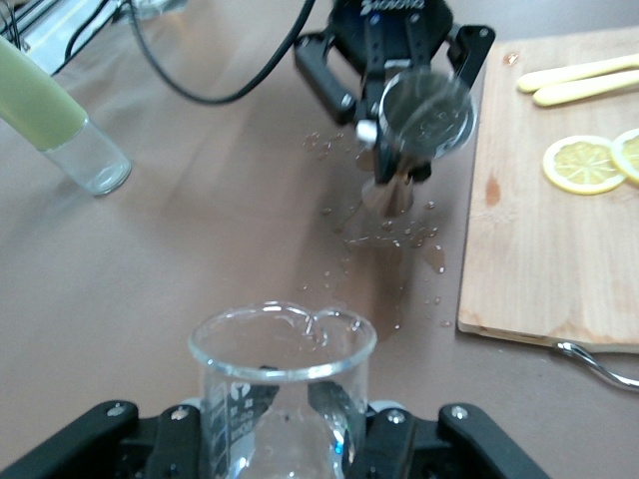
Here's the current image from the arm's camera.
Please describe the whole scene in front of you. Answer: A clear beaker is held in the gripper at the bottom of the view, while another black robotic gripper holds a metal cup above a brownish surface with drops of liquid on it. To the right is a wooden board with lemon slices and two pale yellow handles, and a container with a light green part lies toward the left.
How far is the jigger located at (418, 120) from where the picture was taken (cm)? Answer: Somewhere near 19.8 centimeters.
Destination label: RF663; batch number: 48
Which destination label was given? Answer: The destination label is RF663.
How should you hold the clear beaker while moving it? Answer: Gently but firmly, keeping it upright.
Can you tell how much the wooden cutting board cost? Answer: No, I can't tell its price.
